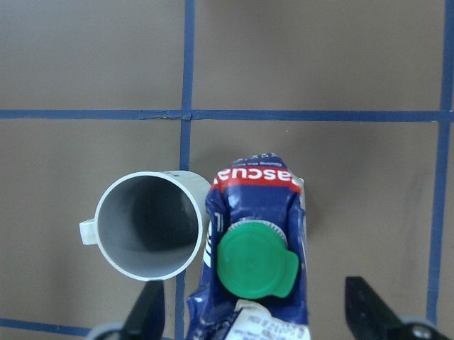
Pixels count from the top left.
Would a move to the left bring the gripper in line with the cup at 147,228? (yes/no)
yes
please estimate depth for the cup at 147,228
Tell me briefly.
It's roughly 323 millimeters from the lens.
